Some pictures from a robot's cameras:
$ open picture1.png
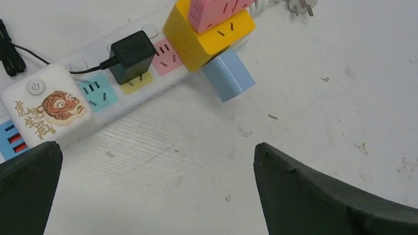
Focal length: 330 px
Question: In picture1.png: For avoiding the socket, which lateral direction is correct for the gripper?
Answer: Right

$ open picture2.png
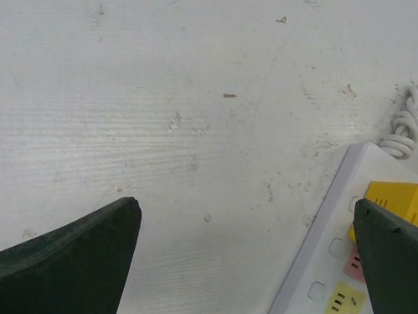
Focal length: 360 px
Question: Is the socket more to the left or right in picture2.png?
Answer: Right

